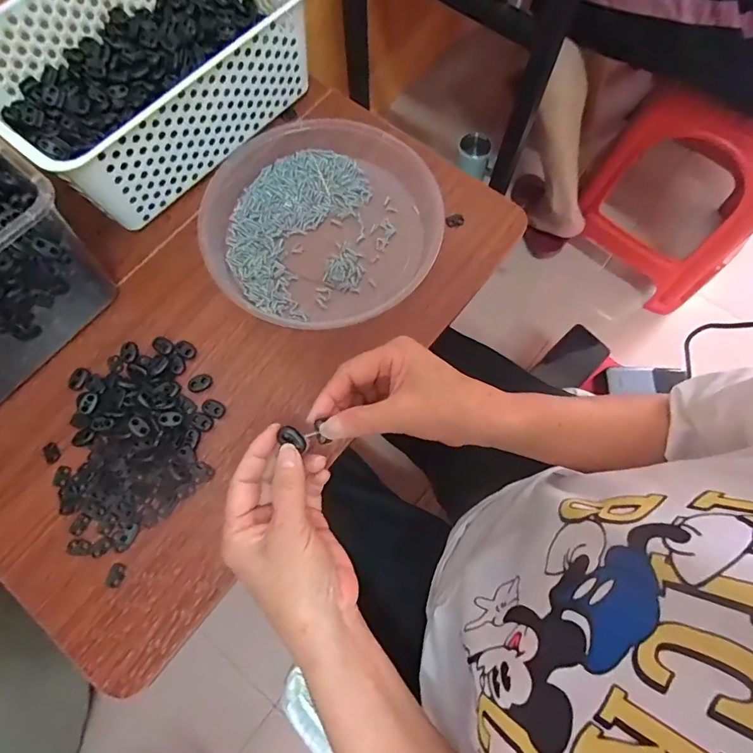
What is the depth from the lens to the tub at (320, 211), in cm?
46.7
